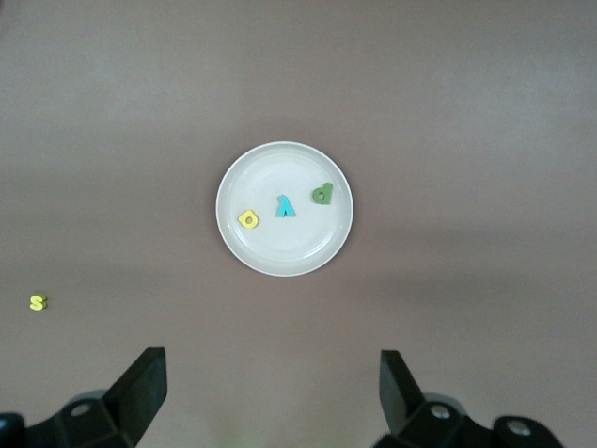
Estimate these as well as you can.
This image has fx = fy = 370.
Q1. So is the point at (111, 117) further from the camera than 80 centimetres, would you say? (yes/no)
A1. No.

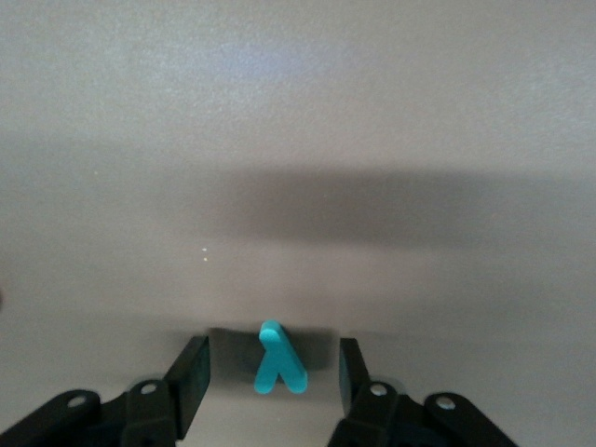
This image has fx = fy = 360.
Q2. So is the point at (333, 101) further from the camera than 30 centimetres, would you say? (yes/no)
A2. No.

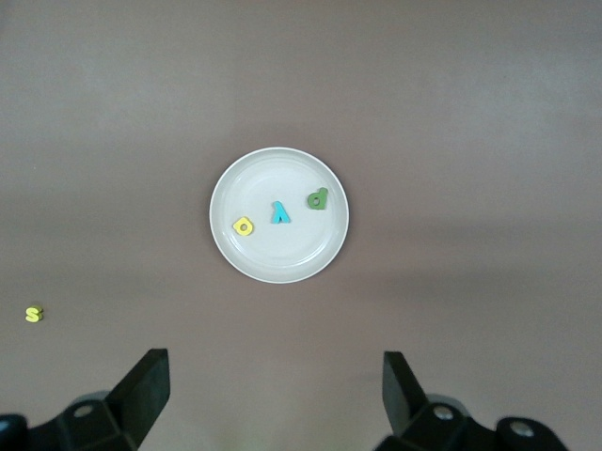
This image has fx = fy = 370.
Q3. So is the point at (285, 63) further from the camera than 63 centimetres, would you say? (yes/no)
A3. No.

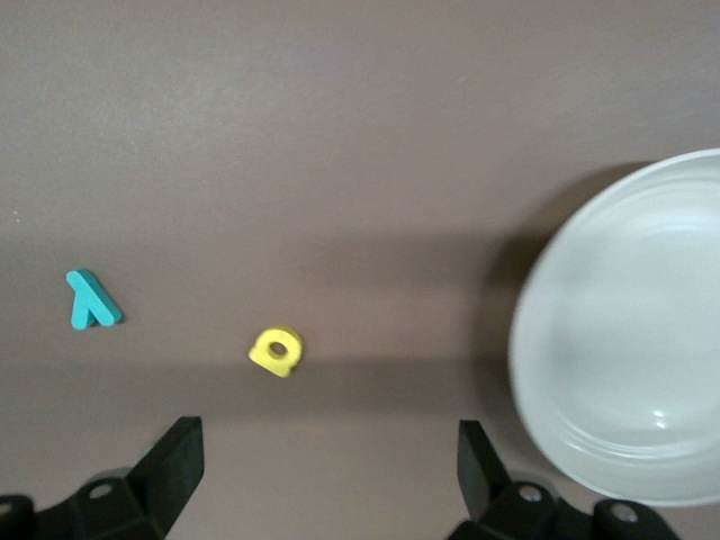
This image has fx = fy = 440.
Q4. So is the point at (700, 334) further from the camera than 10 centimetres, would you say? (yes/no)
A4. Yes.

